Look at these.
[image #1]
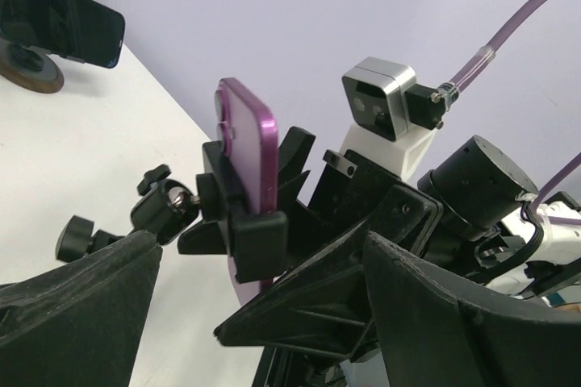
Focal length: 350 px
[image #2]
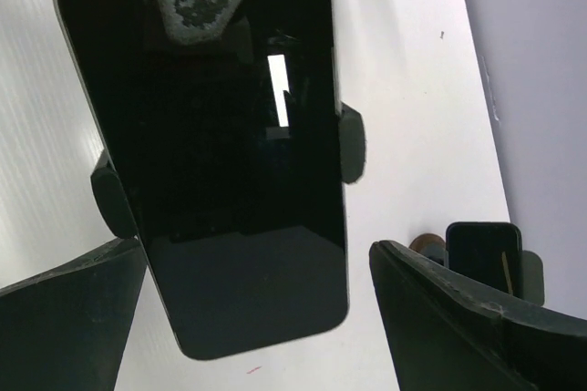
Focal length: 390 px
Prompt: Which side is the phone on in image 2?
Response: right

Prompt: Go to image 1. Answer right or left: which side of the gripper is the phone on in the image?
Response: left

